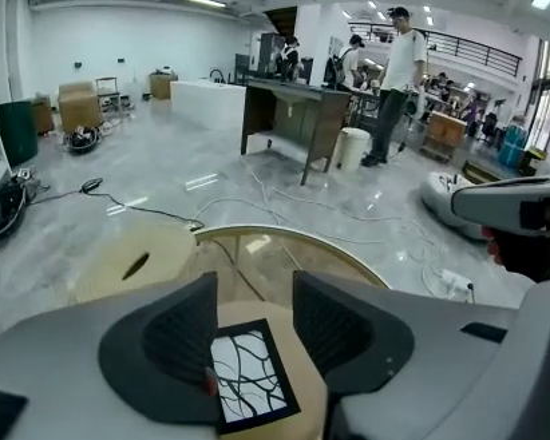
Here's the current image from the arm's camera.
Distance (the spot at pixel x=411, y=161, the spot at pixel x=131, y=96) (feet): 21.2
Distance (the spot at pixel x=327, y=12, the spot at pixel x=161, y=40) (feet): 14.6
Distance (the spot at pixel x=305, y=91, the spot at pixel x=420, y=174) (feet): 6.7
the spot at pixel x=131, y=96 depth (from camera) (feet): 12.8
